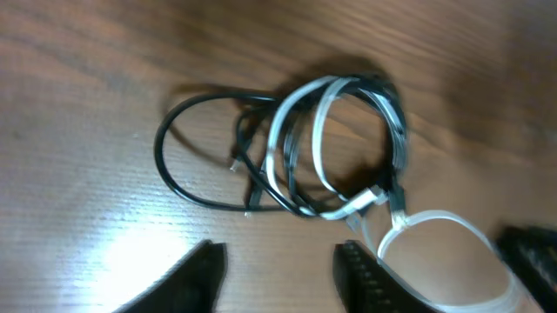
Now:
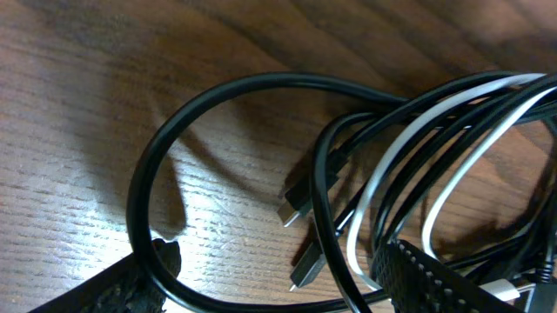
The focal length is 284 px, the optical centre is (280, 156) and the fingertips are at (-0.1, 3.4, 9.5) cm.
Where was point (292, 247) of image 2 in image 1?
[241, 190]
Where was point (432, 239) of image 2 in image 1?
[329, 178]
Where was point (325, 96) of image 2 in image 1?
[235, 100]
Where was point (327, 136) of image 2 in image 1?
[241, 122]
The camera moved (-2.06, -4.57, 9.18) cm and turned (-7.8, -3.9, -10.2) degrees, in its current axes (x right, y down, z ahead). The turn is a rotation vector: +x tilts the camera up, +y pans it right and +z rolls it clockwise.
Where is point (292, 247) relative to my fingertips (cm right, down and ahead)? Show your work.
Match in image 1: (241, 190)
Lens distortion: small
With the camera's turn undone = (241, 190) rotated by (7.8, 3.9, 10.2) degrees = (259, 146)
Parallax in y = 146 - 247 = -101 px
Pixels from centre = 146 - 156 = -10 px
Depth = (focal length * move down - pixels from centre * move ahead) / parallax = (284 * (-4.57) - (-10) * 9.18) / (-101) = (-1297.88 - (-91.8)) / (-101) = -1206.08 / (-101) = 11.9 cm
Right of the camera = (x - centre x) * depth / focal length = (292 - 280) * 11.9 / 284 = 0.5 cm
Down from the camera = (y - centre y) * depth / focal length = (247 - 156) * 11.9 / 284 = 3.8 cm
Offset = (right, down, depth) - fingertips = (0.5, 3.8, 11.9) - (-0.1, 3.4, 9.5) = (0.6, 0.4, 2.4) cm
Is that point where the fingertips would close? no
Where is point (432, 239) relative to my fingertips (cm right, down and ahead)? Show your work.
Match in image 1: (329, 178)
Lens distortion: small
With the camera's turn undone = (329, 178) rotated by (7.8, 3.9, 10.2) degrees = (348, 150)
Parallax in y = 150 - 239 = -89 px
Pixels from centre = 150 - 156 = -6 px
Depth = (focal length * move down - pixels from centre * move ahead) / parallax = (284 * (-4.57) - (-6) * 9.18) / (-89) = (-1297.88 - (-55.08)) / (-89) = -1242.8 / (-89) = 14.0 cm
Right of the camera = (x - centre x) * depth / focal length = (432 - 280) * 14.0 / 284 = 7.5 cm
Down from the camera = (y - centre y) * depth / focal length = (239 - 156) * 14.0 / 284 = 4.1 cm
Offset = (right, down, depth) - fingertips = (7.5, 4.1, 14.0) - (-0.1, 3.4, 9.5) = (7.6, 0.7, 4.5) cm
Is that point where the fingertips would close? no
